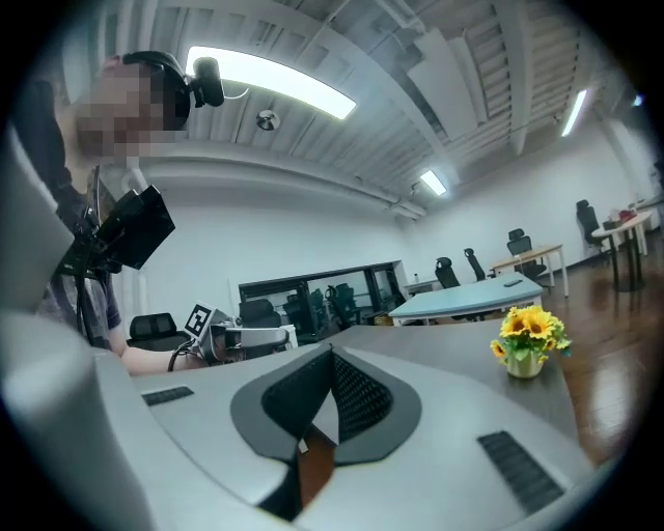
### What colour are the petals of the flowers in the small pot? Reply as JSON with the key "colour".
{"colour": "yellow"}

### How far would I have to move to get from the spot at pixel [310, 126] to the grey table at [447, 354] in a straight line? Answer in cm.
232 centimetres

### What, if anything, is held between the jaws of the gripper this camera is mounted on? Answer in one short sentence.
The gripper doesn't appear to be holding anything.

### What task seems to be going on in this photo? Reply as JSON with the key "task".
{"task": "a person wearing head-mounted gear seems to be operating or demonstrating with a hand-held gripper device at a table"}

